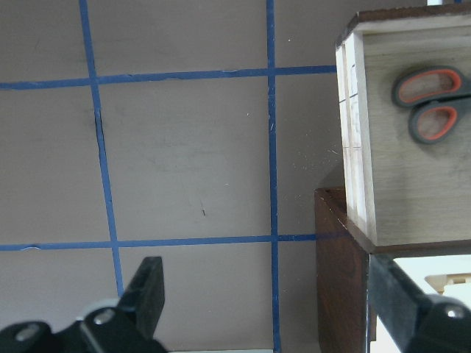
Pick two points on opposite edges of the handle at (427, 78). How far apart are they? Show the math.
True size ≈ 3.2 cm
Opposite edges: (425, 68), (432, 99)
Size in pixels = √((432 - 425)² + (99 - 68)²) = 32 px
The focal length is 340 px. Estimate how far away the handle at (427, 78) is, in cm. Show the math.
Depth = focal length × true size / size in pixels = 340 × 3.2 / 32 = 34.0 cm
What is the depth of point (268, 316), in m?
0.53
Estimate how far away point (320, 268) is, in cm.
47.5
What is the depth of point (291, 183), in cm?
48.2
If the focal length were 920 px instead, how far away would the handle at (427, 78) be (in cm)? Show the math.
Depth = focal length × true size / size in pixels = 920 × 3.2 / 32 = 92.0 cm
